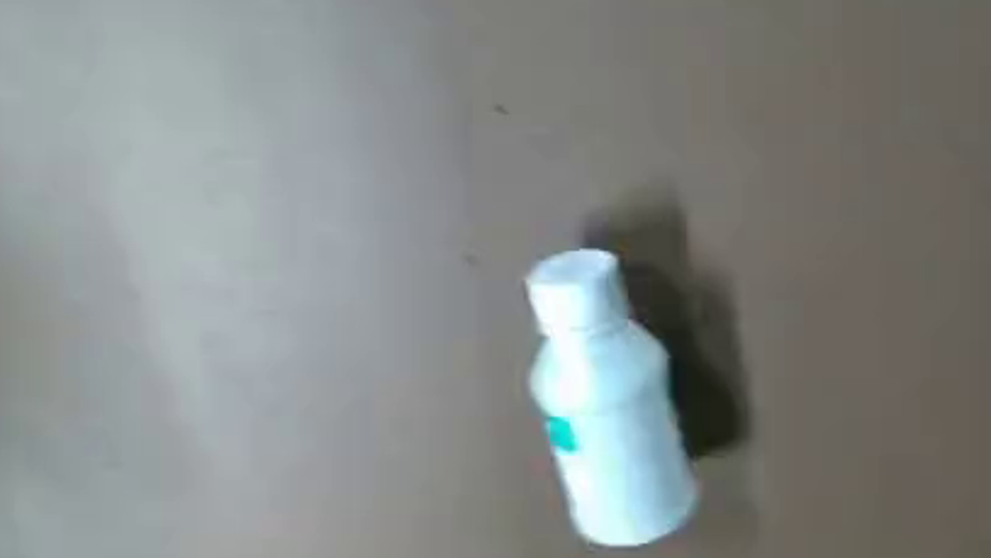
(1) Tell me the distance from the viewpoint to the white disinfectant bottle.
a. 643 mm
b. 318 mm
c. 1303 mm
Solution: b. 318 mm
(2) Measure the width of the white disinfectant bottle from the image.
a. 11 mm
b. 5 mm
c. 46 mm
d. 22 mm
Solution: c. 46 mm
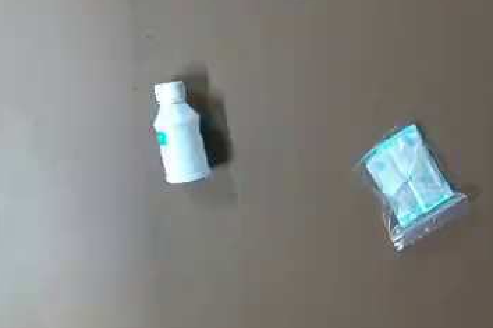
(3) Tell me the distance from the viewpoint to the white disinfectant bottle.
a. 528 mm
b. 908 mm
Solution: a. 528 mm
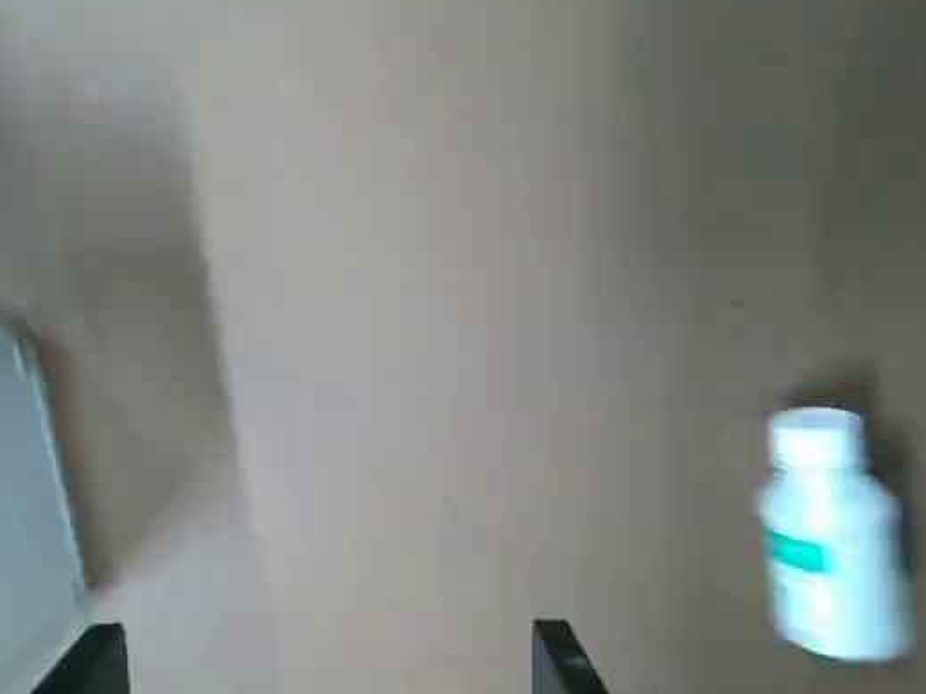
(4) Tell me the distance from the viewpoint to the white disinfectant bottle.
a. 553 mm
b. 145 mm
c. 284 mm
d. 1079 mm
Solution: c. 284 mm
